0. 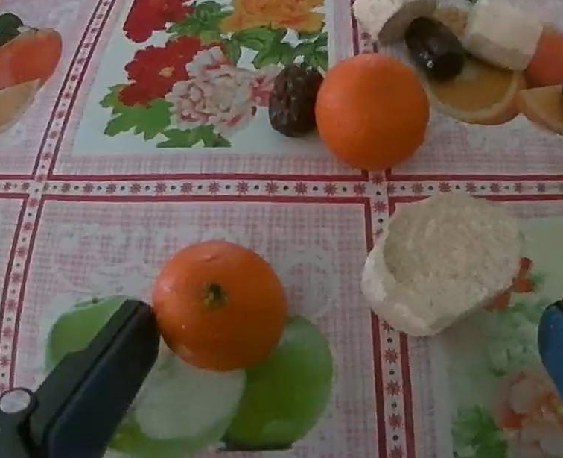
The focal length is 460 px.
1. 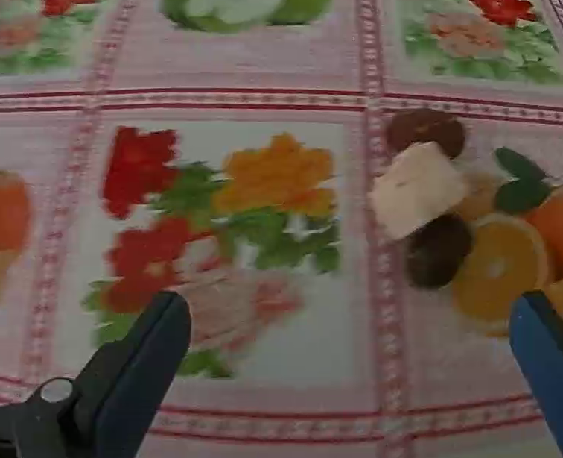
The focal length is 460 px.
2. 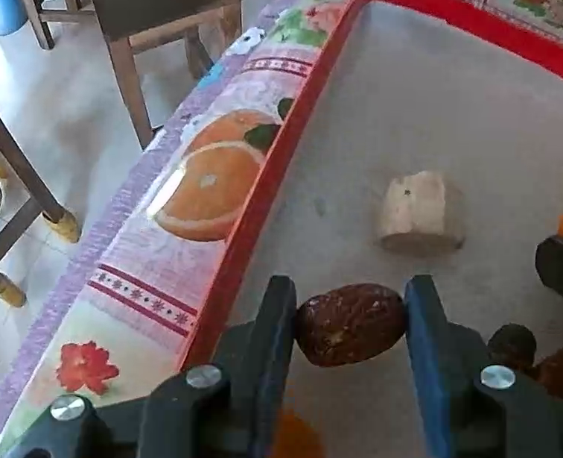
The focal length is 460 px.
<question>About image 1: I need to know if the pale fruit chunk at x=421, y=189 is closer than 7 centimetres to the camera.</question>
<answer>no</answer>
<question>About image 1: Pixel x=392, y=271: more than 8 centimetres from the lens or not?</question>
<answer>yes</answer>
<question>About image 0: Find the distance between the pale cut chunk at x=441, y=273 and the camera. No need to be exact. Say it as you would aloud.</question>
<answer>ten centimetres</answer>
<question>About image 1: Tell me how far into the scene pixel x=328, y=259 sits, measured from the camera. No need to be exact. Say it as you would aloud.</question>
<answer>fifteen centimetres</answer>
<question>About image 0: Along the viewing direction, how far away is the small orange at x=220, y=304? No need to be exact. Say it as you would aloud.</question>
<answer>eleven centimetres</answer>
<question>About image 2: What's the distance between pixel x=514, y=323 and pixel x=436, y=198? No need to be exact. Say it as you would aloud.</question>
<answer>six centimetres</answer>
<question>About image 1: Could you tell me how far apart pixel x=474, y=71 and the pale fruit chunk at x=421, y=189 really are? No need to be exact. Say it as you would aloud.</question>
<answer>nine centimetres</answer>
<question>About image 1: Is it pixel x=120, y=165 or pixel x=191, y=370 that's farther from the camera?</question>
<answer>pixel x=120, y=165</answer>
